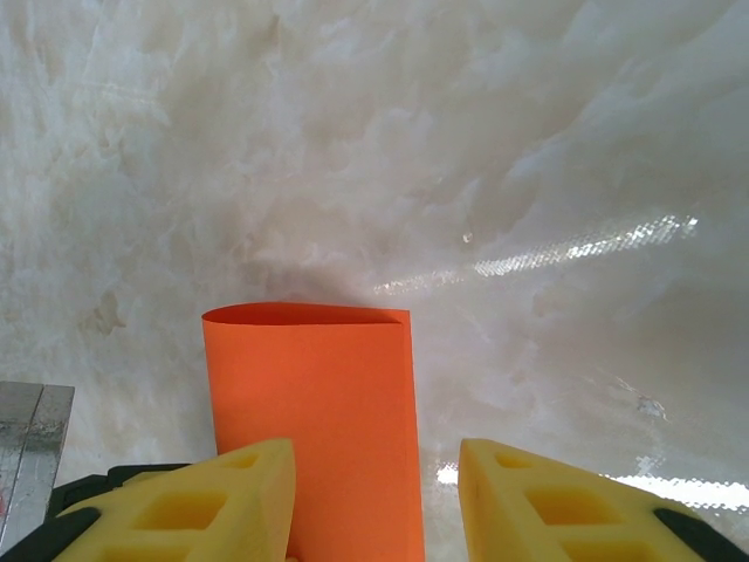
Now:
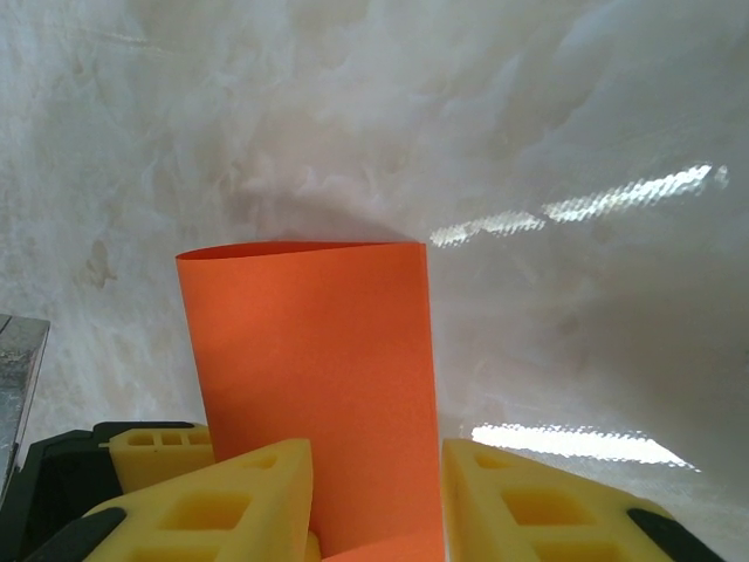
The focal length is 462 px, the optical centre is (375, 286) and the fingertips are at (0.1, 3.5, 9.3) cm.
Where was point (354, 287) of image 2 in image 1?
[351, 344]
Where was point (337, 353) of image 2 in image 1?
[337, 398]
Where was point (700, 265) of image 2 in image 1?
[606, 333]
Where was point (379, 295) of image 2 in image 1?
[372, 351]
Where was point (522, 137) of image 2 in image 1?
[481, 237]
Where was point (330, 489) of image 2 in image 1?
[315, 523]
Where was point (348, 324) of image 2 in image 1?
[346, 375]
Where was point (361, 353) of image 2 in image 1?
[356, 398]
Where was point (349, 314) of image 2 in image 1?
[347, 366]
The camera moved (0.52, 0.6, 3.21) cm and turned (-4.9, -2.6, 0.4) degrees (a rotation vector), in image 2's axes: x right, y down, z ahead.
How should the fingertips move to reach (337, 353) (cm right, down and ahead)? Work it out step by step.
In image 1: (337, 398)
Lens distortion: small
Without the rotation = (337, 398) rotated by (4.9, 2.6, -0.4) degrees = (359, 357)
Disparity in x = 359 − 337 = 22 px
Pixels from centre = 359 − 375 = -16 px
Depth = (focal length × move right − pixels from centre × move ahead) / disparity = (462 × 0.52 − (-16) × 3.21) / 22 = (240.24 − (-51.36)) / 22 = 291.6 / 22 = 13.3 cm
Right of the camera = (x − centre x) × depth / focal length = (337 − 375) × 13.3 / 462 = -1.1 cm
Down from the camera = (y − centre y) × depth / focal length = (353 − 286) × 13.3 / 462 = 1.9 cm
Offset = (right, down, depth) − fingertips = (-1.1, 1.9, 13.3) − (0.1, 3.5, 9.3) = (-1.2, -1.6, 4.0) cm
Between the fingers? no
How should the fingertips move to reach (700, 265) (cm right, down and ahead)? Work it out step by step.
In image 1: (606, 333)
Lens distortion: small
Without the rotation = (606, 333) rotated by (4.9, 2.6, -0.4) degrees = (632, 292)
Disparity in x = 632 − 700 = -68 px
Pixels from centre = 632 − 375 = 257 px
Depth = (focal length × move right − pixels from centre × move ahead) / disparity = (462 × 0.52 − 257 × 3.21) / (-68) = (240.24 − 824.97) / (-68) = -584.73 / (-68) = 8.6 cm
Right of the camera = (x − centre x) × depth / focal length = (700 − 375) × 8.6 / 462 = 6.0 cm
Down from the camera = (y − centre y) × depth / focal length = (265 − 286) × 8.6 / 462 = -0.4 cm
Offset = (right, down, depth) − fingertips = (6.0, -0.4, 8.6) − (0.1, 3.5, 9.3) = (5.9, -3.9, -0.7) cm
Between the fingers? no
